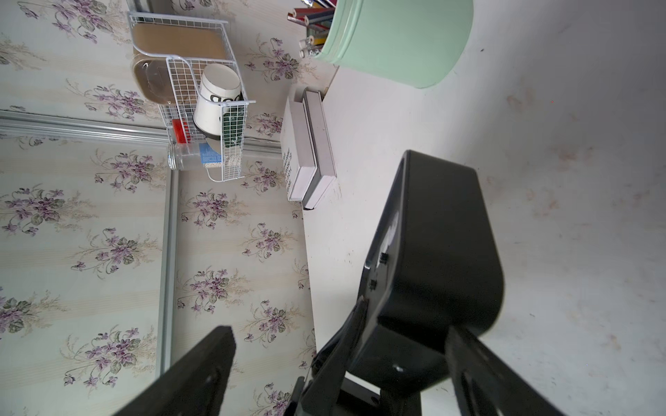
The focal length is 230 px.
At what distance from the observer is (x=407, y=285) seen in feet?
0.293

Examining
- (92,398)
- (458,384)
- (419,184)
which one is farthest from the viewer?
(92,398)

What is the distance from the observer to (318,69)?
0.604m

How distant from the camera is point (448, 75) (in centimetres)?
28.2

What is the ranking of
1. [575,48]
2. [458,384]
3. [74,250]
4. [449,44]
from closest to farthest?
[458,384]
[575,48]
[449,44]
[74,250]

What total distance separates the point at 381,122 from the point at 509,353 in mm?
333

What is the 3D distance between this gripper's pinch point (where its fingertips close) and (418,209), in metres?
0.062

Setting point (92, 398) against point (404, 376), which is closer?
point (404, 376)

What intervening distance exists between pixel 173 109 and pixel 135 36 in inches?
8.78

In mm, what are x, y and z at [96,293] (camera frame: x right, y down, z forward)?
(-584, 199, 569)

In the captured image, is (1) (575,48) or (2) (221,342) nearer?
(2) (221,342)

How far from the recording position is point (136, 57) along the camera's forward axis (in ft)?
1.265

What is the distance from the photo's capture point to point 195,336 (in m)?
0.632

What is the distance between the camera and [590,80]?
0.565 ft

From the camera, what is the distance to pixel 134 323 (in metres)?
0.582

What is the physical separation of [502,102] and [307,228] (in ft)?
2.017

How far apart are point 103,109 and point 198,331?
1.992ft

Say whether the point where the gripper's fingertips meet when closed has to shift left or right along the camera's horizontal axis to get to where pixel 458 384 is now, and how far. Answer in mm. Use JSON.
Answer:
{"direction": "right", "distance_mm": 45}

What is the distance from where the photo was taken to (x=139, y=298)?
0.600m

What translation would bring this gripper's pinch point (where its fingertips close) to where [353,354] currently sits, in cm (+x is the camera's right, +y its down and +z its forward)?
(1.1, 3.9, 5.6)

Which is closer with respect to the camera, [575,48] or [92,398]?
[575,48]

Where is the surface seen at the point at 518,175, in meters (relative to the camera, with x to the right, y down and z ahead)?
(0.169, -0.027, 0.215)

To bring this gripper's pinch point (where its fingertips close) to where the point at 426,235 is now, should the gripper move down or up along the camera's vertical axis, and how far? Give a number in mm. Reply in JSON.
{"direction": "up", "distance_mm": 39}

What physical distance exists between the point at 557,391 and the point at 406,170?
0.226 meters

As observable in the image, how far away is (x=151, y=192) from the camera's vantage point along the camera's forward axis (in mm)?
684

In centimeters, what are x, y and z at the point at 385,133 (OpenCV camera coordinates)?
(8.4, -11.4, 39.2)

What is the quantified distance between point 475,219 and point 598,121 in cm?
15.6
